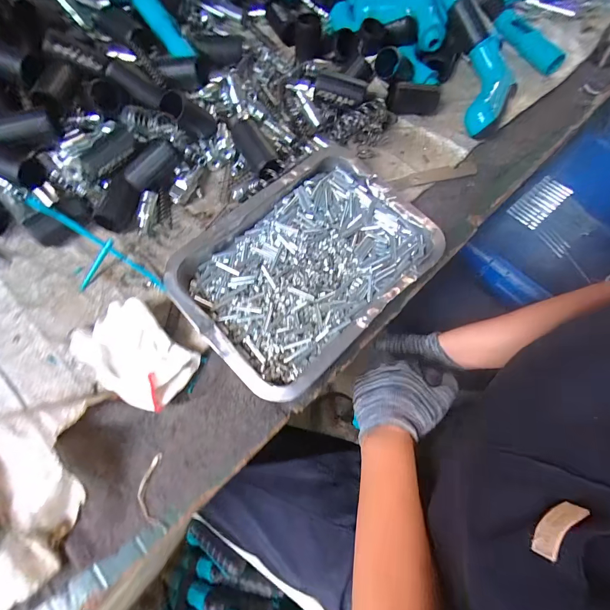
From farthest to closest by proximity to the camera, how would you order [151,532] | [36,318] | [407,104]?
1. [407,104]
2. [36,318]
3. [151,532]

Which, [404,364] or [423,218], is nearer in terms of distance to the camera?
[423,218]

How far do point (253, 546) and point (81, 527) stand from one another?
20.1 centimetres

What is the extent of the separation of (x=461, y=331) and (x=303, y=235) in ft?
0.82

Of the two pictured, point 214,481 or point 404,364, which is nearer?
point 214,481

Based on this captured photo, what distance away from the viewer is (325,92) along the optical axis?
41.4 cm

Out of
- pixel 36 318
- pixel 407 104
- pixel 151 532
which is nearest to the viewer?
pixel 151 532

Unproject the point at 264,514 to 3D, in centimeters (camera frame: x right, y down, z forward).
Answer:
(-4.6, 24.1, 39.4)

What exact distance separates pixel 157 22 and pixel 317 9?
23.9 cm

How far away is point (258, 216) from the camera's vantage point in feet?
1.24

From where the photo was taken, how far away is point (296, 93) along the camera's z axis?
44.6 centimetres

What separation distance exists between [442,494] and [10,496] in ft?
1.12

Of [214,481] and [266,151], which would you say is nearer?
[214,481]

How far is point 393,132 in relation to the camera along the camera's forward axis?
0.45m

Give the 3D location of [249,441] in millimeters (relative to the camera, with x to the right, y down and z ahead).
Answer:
(-50, 124, 310)

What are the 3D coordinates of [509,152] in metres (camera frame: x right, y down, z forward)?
(0.264, -0.197, 0.443)

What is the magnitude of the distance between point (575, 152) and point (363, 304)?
745mm

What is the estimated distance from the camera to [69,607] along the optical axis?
0.874 feet

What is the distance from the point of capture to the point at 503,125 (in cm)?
45.3

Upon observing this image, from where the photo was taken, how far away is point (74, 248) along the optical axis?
385 millimetres

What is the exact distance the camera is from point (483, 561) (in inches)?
7.47

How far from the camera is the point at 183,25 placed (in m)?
0.51

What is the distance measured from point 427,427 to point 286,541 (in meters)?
0.20
